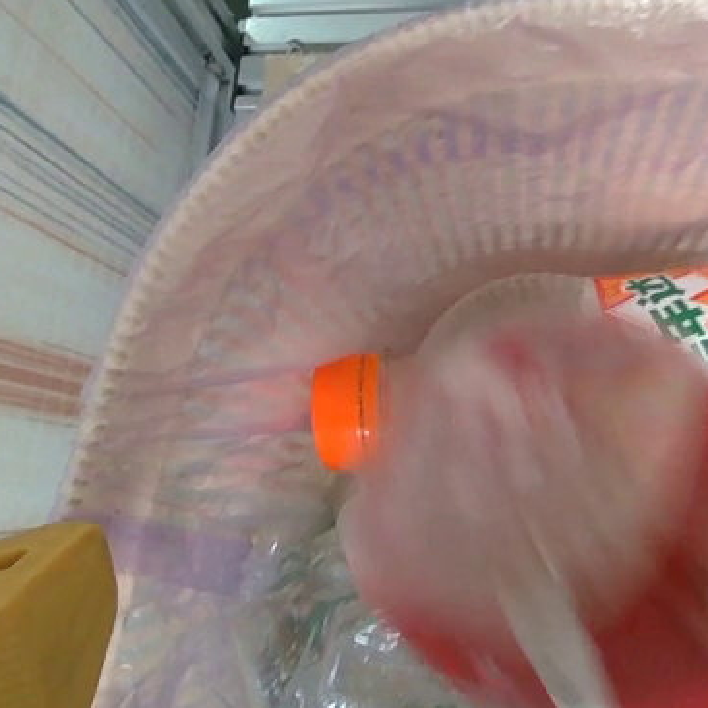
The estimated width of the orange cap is 16 mm.
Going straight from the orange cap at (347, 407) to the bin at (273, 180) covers 70 mm.
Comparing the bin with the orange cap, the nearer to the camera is the bin.
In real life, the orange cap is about 28 mm long.
